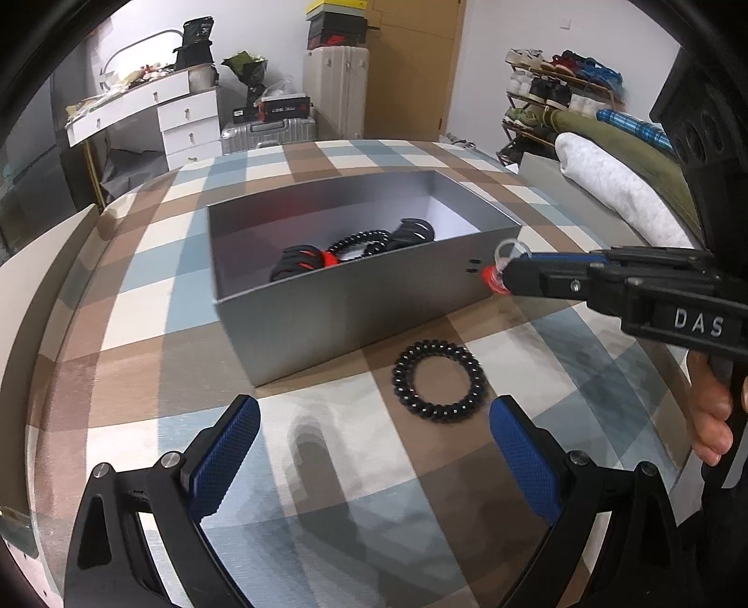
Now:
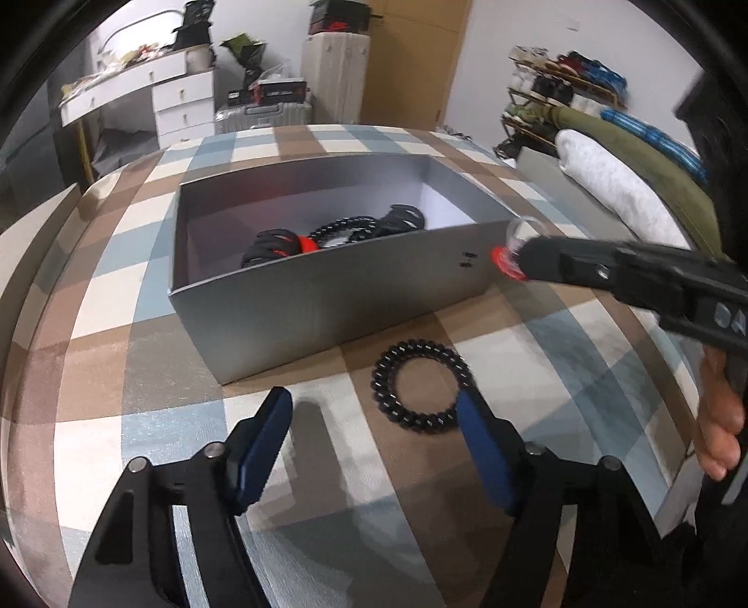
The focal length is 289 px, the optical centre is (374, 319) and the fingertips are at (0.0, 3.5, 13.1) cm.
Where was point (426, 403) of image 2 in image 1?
[442, 396]
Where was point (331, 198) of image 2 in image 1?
[346, 214]
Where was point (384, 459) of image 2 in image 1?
[406, 447]
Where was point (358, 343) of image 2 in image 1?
[379, 345]
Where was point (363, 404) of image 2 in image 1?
[384, 399]
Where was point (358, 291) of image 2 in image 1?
[377, 298]
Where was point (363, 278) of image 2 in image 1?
[381, 286]
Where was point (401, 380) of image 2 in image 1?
[418, 376]
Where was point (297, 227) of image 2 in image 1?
[317, 242]
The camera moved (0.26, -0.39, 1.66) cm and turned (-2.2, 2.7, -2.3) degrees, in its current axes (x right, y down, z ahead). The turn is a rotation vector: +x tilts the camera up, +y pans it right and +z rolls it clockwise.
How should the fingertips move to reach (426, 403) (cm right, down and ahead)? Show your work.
Match in image 1: (442, 396)
Lens distortion: small
Corrected for the turn = (442, 396) rotated by (2.2, -2.7, 2.3) degrees = (424, 386)
Disparity in y = 386 - 403 = -17 px
Pixels from centre = 386 - 319 = 67 px
Depth = (focal length * move down - pixels from centre * move ahead) / disparity = (289 * (-0.39) - 67 * 1.66) / (-17) = (-112.71 - 111.22) / (-17) = -223.93 / (-17) = 13.2 cm
Right of the camera: about 2.5 cm
Down from the camera: about 4.0 cm
From the fingertips = (right, down, depth) - fingertips = (2.5, 4.0, 13.2) - (0.0, 3.5, 13.1) = (2.5, 0.5, 0.1) cm
Would the fingertips close on that exact spot? maybe
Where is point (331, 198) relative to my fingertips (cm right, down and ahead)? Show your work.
Match in image 1: (346, 214)
Lens distortion: small
Corrected for the turn = (346, 214) rotated by (2.2, -2.7, 2.3) degrees = (336, 199)
Disparity in x = 336 - 331 = 5 px, too small to triangulate
Depth: about 18.6 cm
Right of the camera: about -2.9 cm
Down from the camera: about -8.4 cm
From the fingertips = (right, down, depth) - fingertips = (-2.9, -8.4, 18.6) - (0.0, 3.5, 13.1) = (-2.9, -11.9, 5.5) cm
Would the fingertips close on that exact spot? no
